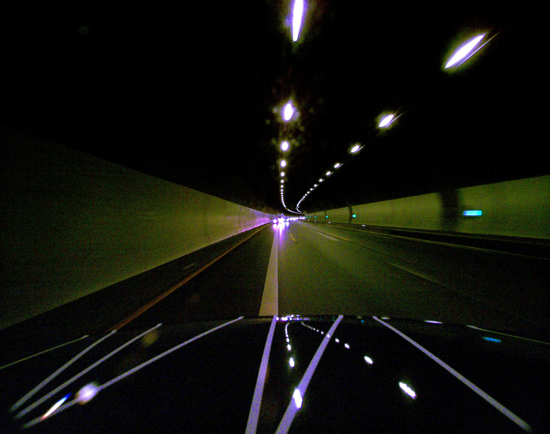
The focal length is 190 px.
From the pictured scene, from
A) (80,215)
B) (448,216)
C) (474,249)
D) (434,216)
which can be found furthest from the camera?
(434,216)

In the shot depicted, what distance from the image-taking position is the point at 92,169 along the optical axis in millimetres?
4271

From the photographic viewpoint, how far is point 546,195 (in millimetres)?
8984

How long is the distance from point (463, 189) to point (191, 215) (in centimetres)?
1694

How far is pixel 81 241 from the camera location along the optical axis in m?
4.19

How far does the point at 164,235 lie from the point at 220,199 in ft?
21.4

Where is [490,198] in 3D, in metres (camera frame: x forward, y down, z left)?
(11.35, -1.20, -12.59)

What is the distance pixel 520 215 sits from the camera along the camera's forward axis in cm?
1000

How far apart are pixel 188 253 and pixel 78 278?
4.69m

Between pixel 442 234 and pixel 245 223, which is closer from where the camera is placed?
pixel 442 234

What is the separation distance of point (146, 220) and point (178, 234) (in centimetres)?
204

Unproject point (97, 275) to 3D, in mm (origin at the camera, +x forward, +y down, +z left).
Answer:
(4399, 1288, 4063)

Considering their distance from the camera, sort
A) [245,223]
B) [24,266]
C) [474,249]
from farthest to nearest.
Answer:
[245,223]
[474,249]
[24,266]

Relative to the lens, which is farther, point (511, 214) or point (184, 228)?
point (511, 214)

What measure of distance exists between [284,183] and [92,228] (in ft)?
96.8

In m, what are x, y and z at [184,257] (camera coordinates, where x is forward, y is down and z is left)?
(8.21, 1.64, 3.90)

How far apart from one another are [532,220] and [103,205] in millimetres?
17492

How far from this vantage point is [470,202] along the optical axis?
492 inches

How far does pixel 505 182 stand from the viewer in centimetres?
1035

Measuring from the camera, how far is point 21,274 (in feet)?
10.4

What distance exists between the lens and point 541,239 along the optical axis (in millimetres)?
9060

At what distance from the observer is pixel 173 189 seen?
7.56m

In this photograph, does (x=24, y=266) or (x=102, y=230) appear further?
(x=102, y=230)
